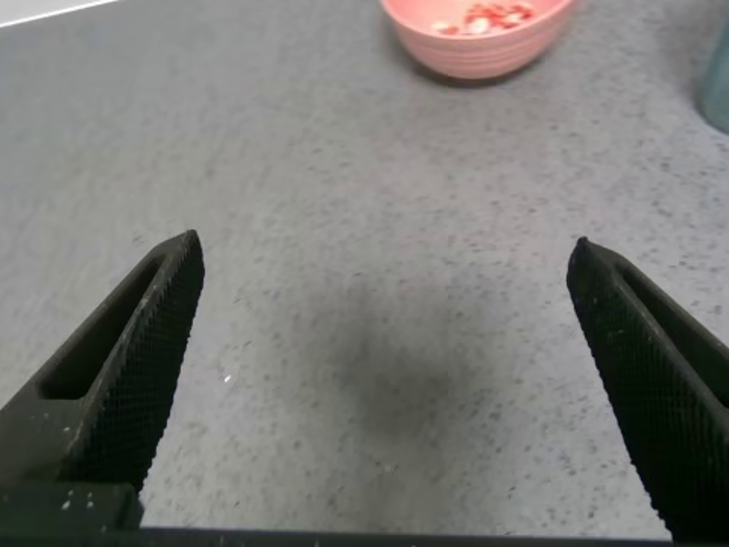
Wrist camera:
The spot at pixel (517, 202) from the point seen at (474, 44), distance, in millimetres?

110

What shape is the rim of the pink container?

Its rim looks round.

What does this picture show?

A gripper's two black fingers are open over a speckled grey surface, with a pink bowl holding small red and white pieces at the top and part of a blue-green object at the right edge.

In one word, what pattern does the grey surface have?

Speckled

